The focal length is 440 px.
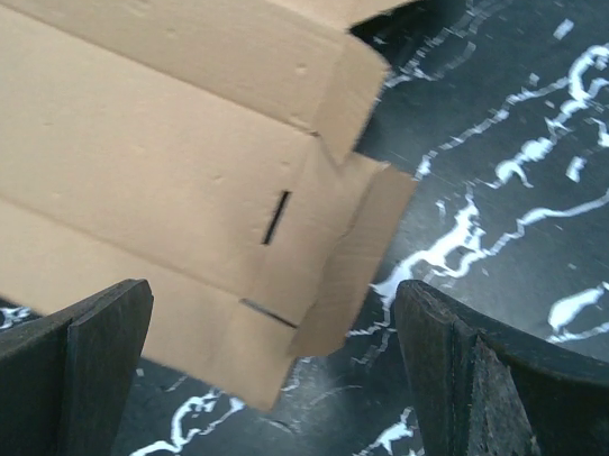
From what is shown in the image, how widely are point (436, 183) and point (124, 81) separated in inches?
6.30

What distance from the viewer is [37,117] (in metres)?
0.22

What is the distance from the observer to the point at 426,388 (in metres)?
0.12

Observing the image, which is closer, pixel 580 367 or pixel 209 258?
pixel 580 367

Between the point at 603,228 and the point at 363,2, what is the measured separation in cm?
14.9

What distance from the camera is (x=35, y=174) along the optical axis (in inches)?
8.59

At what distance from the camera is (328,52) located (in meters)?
0.20

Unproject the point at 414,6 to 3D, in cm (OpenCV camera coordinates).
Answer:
(5.7, -11.6, 23.3)

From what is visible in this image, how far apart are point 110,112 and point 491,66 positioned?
7.44 inches

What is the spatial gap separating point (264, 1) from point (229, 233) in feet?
0.35

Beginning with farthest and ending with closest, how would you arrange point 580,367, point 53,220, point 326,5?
1. point 53,220
2. point 326,5
3. point 580,367

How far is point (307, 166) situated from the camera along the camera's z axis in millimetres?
209

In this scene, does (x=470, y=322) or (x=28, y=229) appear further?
(x=28, y=229)

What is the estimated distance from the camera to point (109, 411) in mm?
115

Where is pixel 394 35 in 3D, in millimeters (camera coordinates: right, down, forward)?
(47, -100, 233)

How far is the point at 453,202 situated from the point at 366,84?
7.5cm

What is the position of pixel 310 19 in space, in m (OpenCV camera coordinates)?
(0.003, -0.093, 0.199)

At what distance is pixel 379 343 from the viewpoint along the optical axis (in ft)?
0.71

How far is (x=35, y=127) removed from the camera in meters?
0.22

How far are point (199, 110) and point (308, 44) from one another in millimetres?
59

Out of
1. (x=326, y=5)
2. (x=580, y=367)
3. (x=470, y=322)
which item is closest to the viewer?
(x=580, y=367)

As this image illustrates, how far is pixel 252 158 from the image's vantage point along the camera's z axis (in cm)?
21.2
